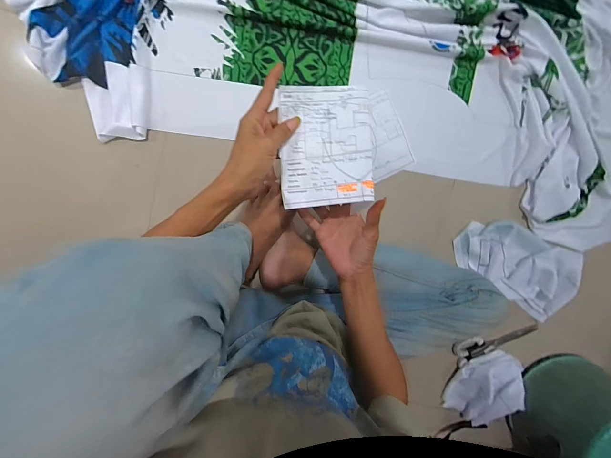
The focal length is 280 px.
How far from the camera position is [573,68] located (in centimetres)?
56.0

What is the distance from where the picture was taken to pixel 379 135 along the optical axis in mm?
566

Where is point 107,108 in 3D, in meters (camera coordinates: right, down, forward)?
(-0.375, -0.229, 0.529)

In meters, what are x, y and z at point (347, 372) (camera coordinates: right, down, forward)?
(0.069, 0.235, 0.459)

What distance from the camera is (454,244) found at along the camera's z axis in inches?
24.18

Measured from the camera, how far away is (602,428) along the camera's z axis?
1.892 feet

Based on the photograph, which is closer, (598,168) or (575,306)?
(598,168)

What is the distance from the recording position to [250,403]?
29.8 cm

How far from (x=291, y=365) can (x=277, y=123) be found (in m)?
0.316

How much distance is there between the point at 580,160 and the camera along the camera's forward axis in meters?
0.579

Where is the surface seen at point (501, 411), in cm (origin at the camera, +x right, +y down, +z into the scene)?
(46.7, 43.5, 66.5)

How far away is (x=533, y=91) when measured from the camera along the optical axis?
0.560 m

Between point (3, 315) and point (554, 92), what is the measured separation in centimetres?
82.4

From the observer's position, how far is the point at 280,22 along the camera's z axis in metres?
0.527

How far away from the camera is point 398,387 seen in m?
0.436

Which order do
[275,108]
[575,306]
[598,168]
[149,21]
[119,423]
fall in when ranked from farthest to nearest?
[575,306] → [598,168] → [149,21] → [275,108] → [119,423]

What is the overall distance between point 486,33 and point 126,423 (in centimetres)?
74.8

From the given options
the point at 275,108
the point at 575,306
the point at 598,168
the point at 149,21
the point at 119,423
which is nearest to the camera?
the point at 119,423

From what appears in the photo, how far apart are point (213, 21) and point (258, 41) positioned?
0.090 meters

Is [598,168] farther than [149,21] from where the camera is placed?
Yes

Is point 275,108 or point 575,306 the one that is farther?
point 575,306

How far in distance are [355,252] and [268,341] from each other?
17.4 cm

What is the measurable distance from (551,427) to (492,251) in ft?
1.396
